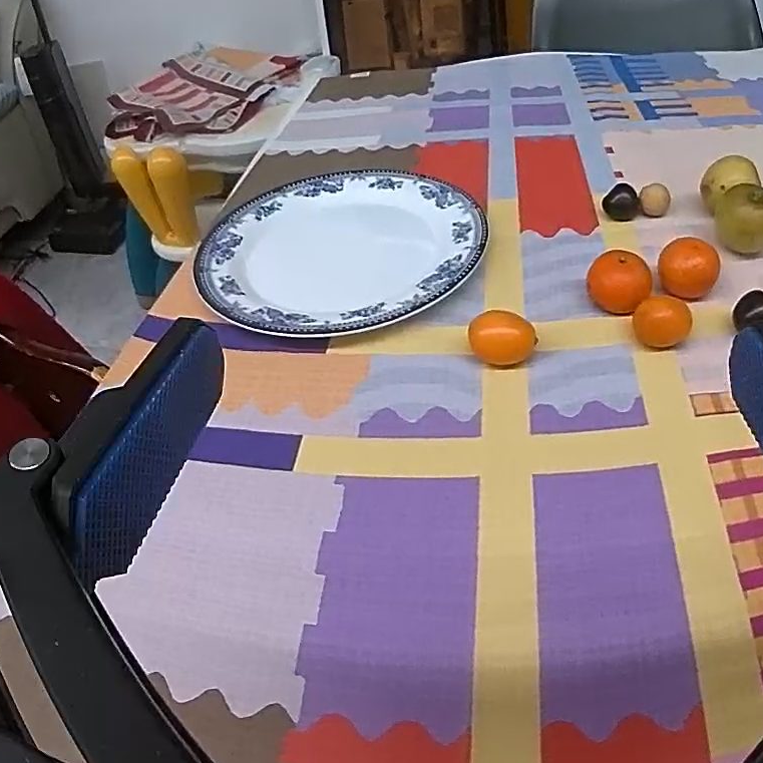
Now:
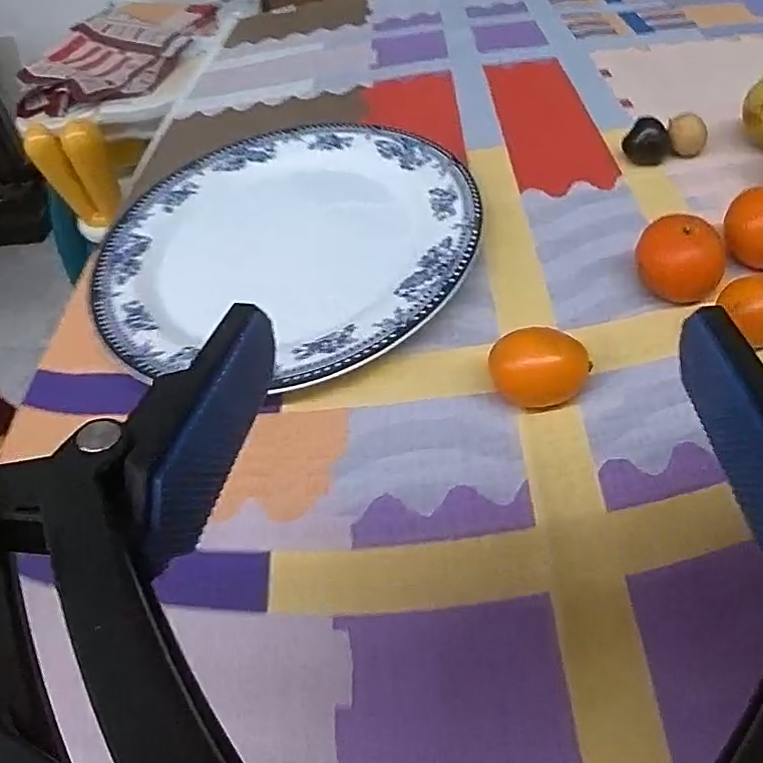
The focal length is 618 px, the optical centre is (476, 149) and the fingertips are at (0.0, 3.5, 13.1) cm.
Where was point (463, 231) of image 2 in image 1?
[471, 251]
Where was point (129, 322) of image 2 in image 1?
[224, 288]
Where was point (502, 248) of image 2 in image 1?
[498, 265]
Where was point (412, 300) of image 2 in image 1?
[426, 290]
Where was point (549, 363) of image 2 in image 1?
[505, 333]
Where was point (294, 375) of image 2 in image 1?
[338, 327]
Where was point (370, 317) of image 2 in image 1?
[396, 298]
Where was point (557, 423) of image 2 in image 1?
[510, 377]
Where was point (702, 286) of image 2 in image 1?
[630, 302]
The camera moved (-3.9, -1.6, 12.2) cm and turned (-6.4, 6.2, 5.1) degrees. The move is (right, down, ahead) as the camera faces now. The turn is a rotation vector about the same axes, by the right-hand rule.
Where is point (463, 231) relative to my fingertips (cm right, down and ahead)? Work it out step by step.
Match in image 1: (471, 251)
Lens distortion: small
Corrected for the turn = (471, 251) rotated by (6.4, -6.2, -5.1) degrees = (410, 185)
Disparity in x = 410 - 463 = -53 px
Pixels from centre = 410 - 476 = -66 px
Depth = (focal length × move right - pixels from centre × move ahead) / disparity = (618 × (-3.9) - (-66) × 12.2) / (-53) = (-2410.2 - (-805.2)) / (-53) = -1605 / (-53) = 30.3 cm
Right of the camera = (x - centre x) × depth / focal length = (463 - 476) × 30.3 / 618 = -0.6 cm
Down from the camera = (y - centre y) × depth / focal length = (231 - 149) × 30.3 / 618 = 4.0 cm
Offset = (right, down, depth) - fingertips = (-0.6, 4.0, 30.3) - (0.0, 3.5, 13.1) = (-0.6, 0.5, 17.2) cm
Would the fingertips close on that exact spot? no
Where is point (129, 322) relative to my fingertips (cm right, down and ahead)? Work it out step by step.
Match in image 1: (224, 288)
Lens distortion: too large to triangulate
Depth by eye ≈ 26.0 cm
Right of the camera ≈ -17.0 cm
Down from the camera ≈ 8.5 cm
Offset = (right, down, depth) - fingertips = (-17.0, 8.5, 26.0) - (0.0, 3.5, 13.1) = (-17.0, 5.0, 12.9) cm
Would the fingertips close on that exact spot? no
